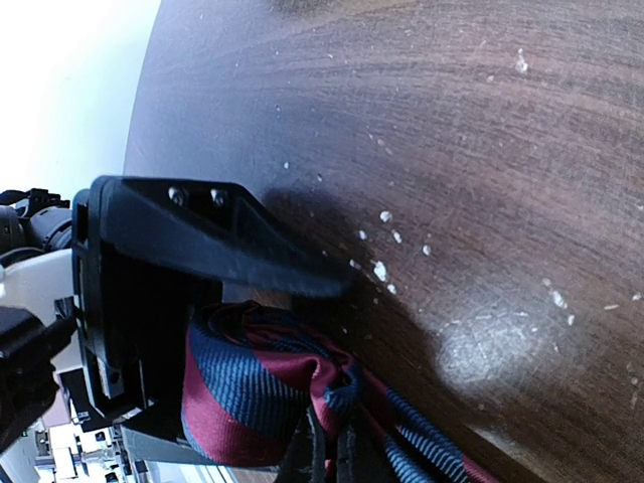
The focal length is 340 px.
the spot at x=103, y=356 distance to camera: 10.5 cm
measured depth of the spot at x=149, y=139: 36.2 cm
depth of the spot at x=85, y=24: 43.7 cm
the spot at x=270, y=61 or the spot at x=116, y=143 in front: the spot at x=270, y=61
